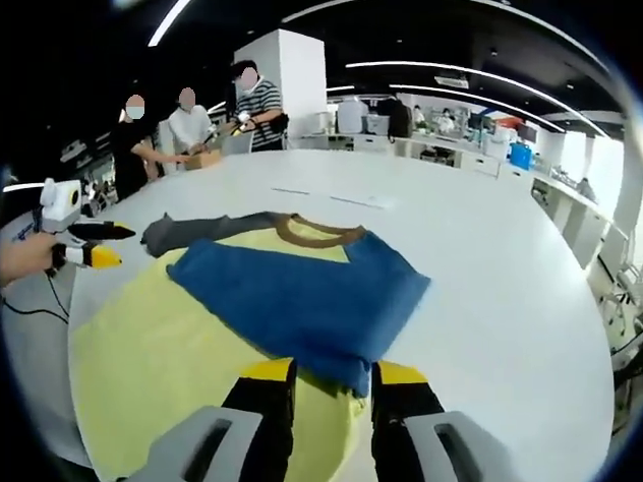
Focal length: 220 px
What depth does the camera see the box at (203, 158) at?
112.6 cm

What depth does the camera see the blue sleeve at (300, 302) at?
19.1 cm

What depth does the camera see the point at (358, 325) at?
15.9 cm

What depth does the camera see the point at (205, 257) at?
26.6 cm

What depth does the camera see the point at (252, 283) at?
21.8 cm

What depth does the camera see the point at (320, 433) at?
9.3 cm

